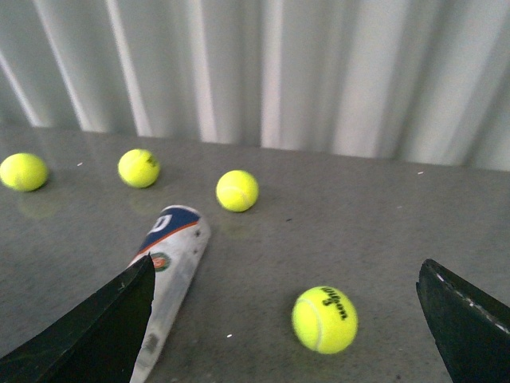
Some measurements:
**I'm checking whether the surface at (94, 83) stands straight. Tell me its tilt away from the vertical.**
4 deg.

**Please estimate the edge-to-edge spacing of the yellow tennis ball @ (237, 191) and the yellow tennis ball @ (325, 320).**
19cm.

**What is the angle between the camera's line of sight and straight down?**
53 deg.

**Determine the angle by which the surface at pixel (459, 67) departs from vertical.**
3 deg.

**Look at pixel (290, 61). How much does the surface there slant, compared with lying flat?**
88 deg.

